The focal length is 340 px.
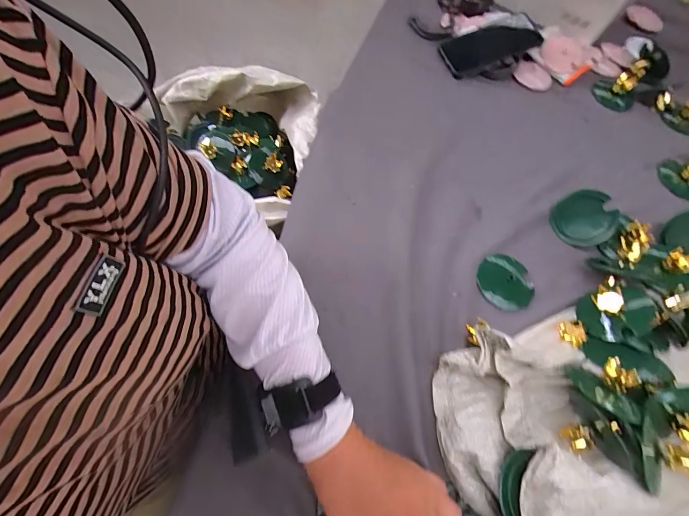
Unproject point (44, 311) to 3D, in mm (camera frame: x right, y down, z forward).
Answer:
(-154, 28, 174)

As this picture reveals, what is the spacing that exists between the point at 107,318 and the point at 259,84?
63.8cm

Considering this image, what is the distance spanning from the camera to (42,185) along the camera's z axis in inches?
6.60

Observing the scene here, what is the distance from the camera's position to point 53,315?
0.583 ft

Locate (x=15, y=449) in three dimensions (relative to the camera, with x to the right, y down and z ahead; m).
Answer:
(-0.169, 0.098, 0.174)

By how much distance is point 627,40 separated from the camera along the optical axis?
709mm

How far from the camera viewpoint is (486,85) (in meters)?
0.620

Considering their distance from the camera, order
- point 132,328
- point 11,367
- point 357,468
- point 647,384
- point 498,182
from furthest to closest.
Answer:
point 498,182, point 647,384, point 357,468, point 132,328, point 11,367

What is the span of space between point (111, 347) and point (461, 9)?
0.811 meters

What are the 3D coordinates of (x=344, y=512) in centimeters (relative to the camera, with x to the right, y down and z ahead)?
(0.0, 18.2, 24.3)

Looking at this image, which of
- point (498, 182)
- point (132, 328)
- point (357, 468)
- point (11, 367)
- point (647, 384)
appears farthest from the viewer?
point (498, 182)

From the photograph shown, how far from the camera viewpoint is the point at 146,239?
0.237 metres

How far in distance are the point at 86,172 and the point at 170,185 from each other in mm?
52

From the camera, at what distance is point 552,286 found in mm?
465

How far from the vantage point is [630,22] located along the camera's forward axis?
2.285 feet

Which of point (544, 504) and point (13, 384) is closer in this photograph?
point (13, 384)

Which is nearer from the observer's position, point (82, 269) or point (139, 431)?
point (82, 269)

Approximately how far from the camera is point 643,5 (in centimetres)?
70.1

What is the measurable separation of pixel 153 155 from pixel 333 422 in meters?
0.234

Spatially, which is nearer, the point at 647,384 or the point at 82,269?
the point at 82,269

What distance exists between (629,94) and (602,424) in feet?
1.971

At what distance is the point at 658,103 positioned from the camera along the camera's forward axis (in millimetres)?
610

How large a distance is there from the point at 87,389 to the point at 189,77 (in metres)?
0.724
